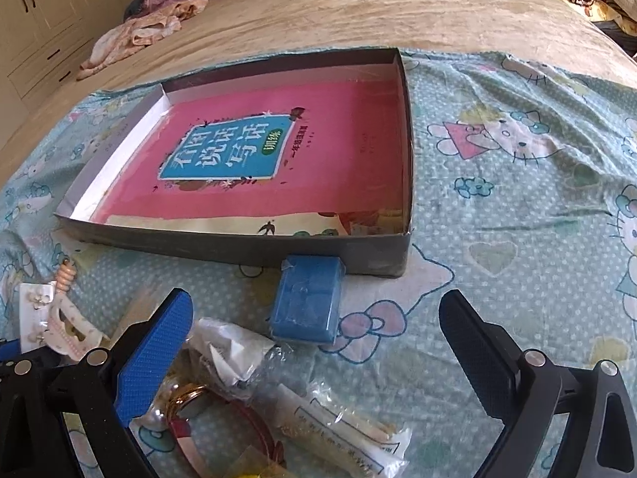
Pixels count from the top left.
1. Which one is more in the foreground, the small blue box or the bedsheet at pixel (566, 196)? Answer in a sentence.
The small blue box is nearer the lens.
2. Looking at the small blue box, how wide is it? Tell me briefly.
About 3.0 cm, judging by the image.
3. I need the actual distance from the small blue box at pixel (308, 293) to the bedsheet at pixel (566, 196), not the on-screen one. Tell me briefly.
Straight line: 19.2 cm.
